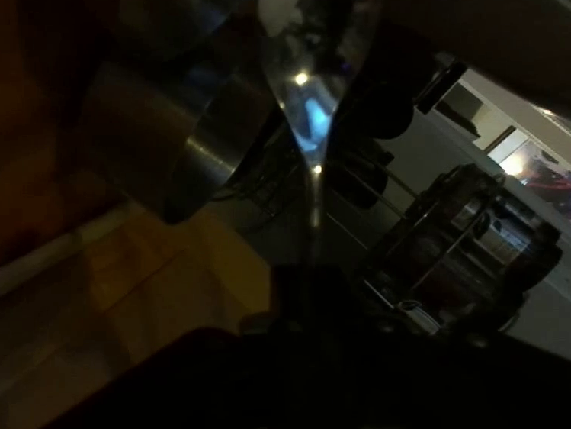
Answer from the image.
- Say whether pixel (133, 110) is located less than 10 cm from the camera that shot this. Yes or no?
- No
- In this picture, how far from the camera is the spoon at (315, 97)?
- Approx. 14.7 cm
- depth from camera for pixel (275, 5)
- Approx. 13.9 cm
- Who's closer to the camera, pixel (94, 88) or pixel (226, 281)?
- Pixel (94, 88)
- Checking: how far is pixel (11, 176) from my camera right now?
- Approx. 20.6 cm
